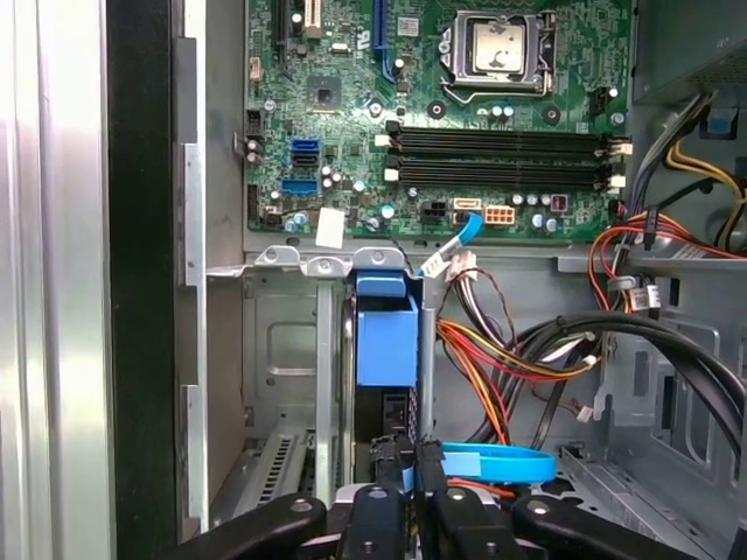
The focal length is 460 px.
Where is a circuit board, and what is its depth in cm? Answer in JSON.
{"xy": [346, 72], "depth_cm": 29.5}
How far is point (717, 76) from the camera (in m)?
0.27
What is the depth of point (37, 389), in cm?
14.0
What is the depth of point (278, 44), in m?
0.29
